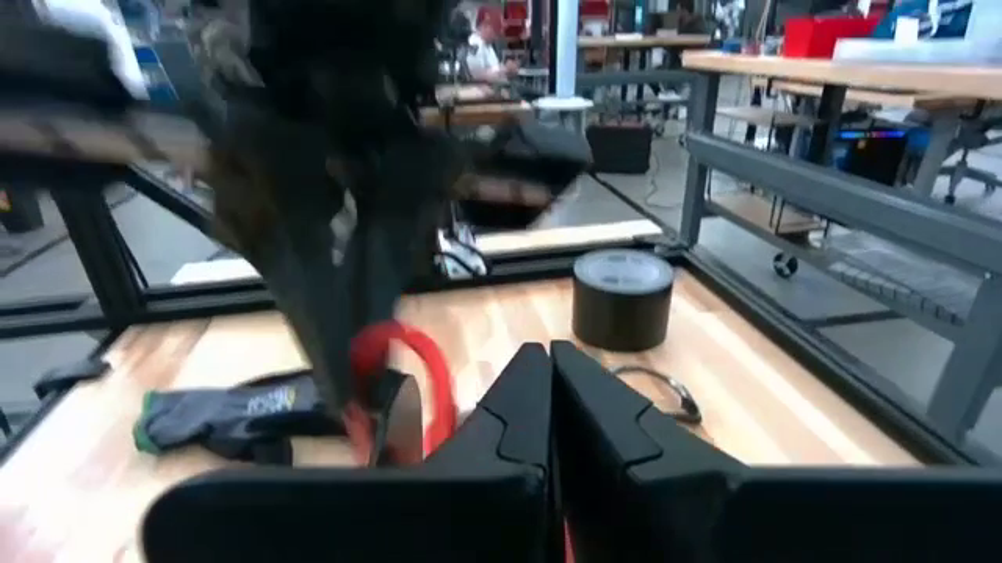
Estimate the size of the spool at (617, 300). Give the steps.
Physical size ~ 9.7 cm
Opposite edges: (574, 299), (669, 302)
Apparent size = sqrt((669 - 574)**2 + (302 - 299)**2) = 95 px
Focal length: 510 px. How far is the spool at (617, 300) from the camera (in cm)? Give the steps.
Distance from the camera = focal length * physical size / apparent size = 510 * 9.7 / 95 = 52.1 cm
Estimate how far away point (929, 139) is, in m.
2.742
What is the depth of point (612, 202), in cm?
339.9
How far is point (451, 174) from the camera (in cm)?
16.2
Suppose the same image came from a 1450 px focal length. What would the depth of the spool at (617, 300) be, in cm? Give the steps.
Distance from the camera = focal length * physical size / apparent size = 1450 * 9.7 / 95 = 148.1 cm
